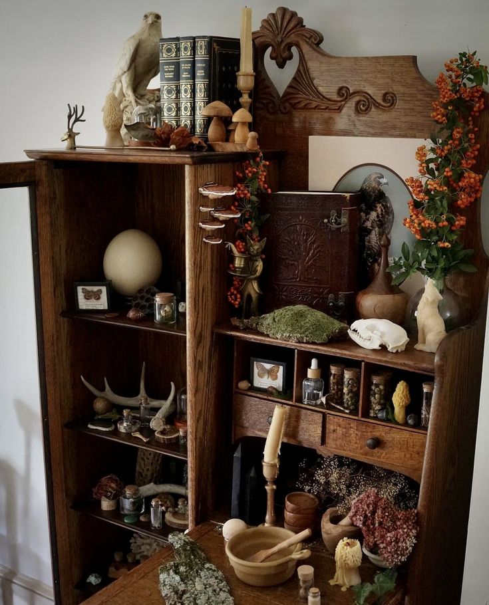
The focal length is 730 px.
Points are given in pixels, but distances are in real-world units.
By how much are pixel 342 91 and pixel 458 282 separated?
62cm

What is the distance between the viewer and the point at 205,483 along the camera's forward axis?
212 cm

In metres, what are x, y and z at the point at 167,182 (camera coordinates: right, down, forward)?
(-0.25, -0.40, 2.41)

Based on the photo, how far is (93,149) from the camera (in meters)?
2.12

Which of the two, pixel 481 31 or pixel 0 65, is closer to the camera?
pixel 481 31

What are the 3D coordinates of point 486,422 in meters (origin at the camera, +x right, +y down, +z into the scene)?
(0.54, 0.27, 1.62)

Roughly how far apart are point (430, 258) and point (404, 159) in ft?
1.02

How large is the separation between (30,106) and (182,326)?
3.79 ft

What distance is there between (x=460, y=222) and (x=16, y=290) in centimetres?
168

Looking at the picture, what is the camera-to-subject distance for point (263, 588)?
1739 mm

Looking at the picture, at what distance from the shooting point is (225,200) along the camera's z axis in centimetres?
199

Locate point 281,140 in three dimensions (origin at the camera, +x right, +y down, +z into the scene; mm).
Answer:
(108, -479, 2145)

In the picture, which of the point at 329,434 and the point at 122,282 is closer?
the point at 329,434

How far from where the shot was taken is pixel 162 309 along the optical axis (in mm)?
2154

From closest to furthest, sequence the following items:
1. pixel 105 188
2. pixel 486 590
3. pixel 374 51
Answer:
1. pixel 486 590
2. pixel 374 51
3. pixel 105 188

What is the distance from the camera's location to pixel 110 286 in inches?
90.4

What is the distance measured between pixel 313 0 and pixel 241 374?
1.08 metres

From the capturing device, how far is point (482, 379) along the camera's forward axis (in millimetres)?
1623

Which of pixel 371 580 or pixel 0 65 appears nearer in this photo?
pixel 371 580

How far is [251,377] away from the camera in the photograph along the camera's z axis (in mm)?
2045

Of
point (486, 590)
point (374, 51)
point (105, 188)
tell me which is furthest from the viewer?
point (105, 188)

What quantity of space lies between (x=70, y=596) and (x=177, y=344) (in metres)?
0.94

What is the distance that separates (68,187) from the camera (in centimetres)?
227
